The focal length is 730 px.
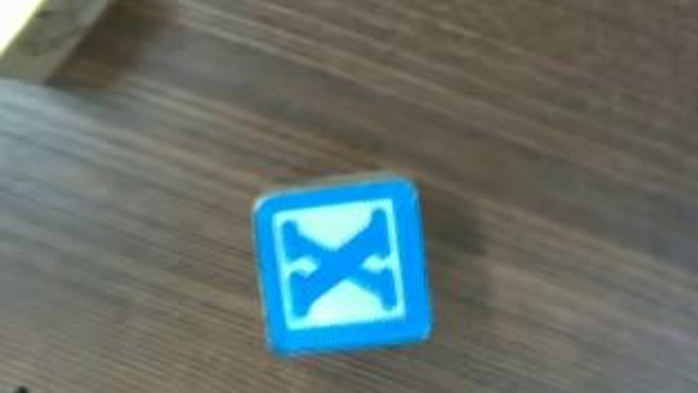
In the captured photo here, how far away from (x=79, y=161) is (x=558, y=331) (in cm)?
11.4

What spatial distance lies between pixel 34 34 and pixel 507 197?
10.6cm

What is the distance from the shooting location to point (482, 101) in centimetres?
16.3

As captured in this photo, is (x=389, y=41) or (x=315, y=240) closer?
(x=315, y=240)

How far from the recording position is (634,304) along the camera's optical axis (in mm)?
169

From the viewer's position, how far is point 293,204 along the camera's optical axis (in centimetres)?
13.3

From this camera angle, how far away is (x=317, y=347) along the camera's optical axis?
0.444ft

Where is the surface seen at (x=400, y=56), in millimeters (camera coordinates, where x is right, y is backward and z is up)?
(11, -161, 31)

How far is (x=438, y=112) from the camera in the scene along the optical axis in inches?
6.42

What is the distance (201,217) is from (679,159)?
104mm

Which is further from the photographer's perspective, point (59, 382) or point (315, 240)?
point (59, 382)

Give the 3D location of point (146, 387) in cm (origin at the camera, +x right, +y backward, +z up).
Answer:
(-4.8, -16.6, -4.5)

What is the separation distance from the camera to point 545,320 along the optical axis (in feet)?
0.552

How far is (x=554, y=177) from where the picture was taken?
165 mm

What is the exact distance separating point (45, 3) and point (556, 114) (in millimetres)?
109

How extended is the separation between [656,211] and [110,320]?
124 millimetres

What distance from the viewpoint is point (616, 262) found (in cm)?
16.8

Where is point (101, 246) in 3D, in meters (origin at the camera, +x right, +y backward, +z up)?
(-0.058, -0.163, -0.012)

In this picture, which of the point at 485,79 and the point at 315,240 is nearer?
the point at 315,240

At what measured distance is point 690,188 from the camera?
0.167 metres
